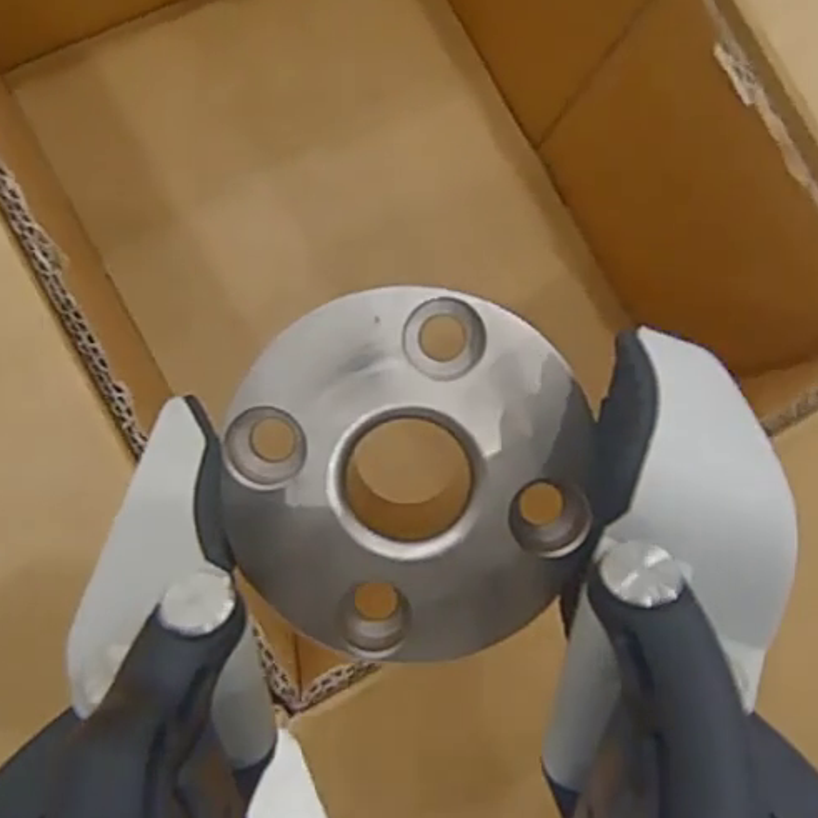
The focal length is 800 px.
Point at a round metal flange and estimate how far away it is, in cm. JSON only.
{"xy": [428, 585], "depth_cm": 11.2}
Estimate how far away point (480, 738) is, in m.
0.198
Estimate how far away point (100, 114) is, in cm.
37.1
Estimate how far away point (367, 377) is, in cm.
11.5
